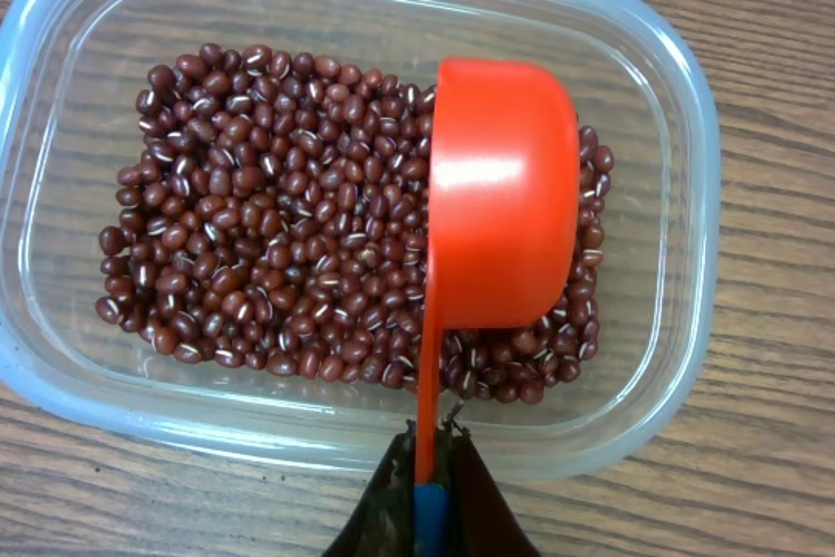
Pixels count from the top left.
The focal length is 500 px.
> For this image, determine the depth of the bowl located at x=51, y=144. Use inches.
6.8
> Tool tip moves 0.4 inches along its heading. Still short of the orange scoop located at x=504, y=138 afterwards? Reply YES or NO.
YES
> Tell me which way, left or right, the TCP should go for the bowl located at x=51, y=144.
left
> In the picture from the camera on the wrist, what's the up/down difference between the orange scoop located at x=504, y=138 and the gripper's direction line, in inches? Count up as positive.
+2.2
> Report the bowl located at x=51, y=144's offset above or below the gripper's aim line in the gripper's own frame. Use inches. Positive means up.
+1.6
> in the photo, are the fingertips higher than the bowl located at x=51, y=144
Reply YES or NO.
NO
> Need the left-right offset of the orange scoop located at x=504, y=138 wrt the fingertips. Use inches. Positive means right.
+0.4
